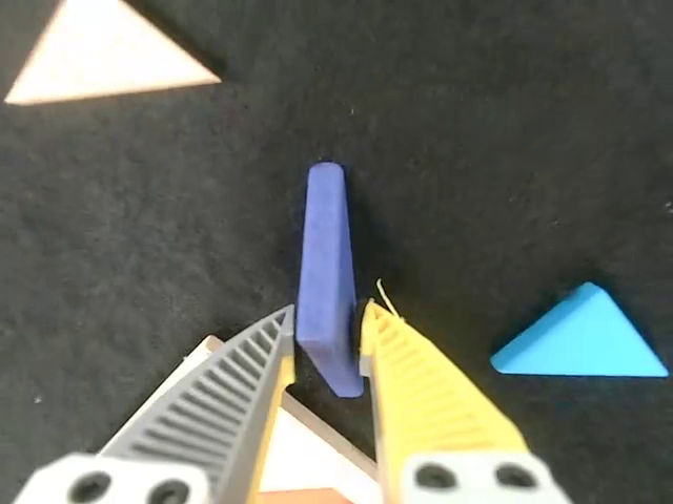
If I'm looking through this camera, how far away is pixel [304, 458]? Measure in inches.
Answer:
5.2 in
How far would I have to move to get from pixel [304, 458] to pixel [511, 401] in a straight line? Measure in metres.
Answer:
0.058 m
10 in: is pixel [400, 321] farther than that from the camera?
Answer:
No
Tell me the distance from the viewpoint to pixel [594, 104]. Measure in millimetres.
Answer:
108 mm
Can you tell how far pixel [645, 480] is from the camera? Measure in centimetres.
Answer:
13.6 cm
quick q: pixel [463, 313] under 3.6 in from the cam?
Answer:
No
